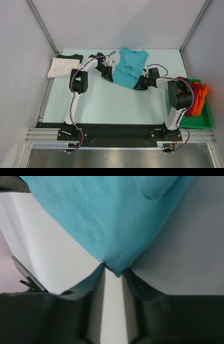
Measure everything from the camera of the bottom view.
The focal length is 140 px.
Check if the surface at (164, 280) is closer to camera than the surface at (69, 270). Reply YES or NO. YES
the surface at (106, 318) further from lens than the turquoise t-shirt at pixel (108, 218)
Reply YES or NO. YES
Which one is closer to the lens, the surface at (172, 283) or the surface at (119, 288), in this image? the surface at (172, 283)
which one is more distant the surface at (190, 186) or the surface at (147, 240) the surface at (147, 240)
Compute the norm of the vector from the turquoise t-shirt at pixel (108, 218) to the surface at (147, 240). roughly 5.3 centimeters
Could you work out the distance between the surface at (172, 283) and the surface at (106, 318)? roughly 17.7 centimeters
